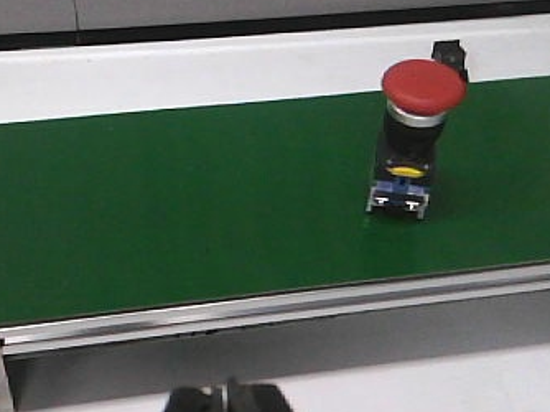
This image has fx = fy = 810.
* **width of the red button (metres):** 0.037
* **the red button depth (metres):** 0.365
